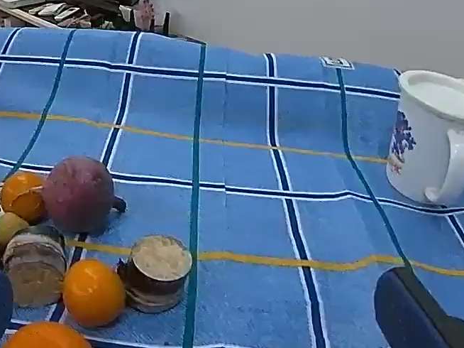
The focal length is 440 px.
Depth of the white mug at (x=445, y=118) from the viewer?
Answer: 30.8 centimetres.
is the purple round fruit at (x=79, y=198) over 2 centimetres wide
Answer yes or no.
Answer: Yes.
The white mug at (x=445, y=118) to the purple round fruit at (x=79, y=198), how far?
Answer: 28.4 centimetres.
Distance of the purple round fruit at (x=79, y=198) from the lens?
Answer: 27.7 centimetres.
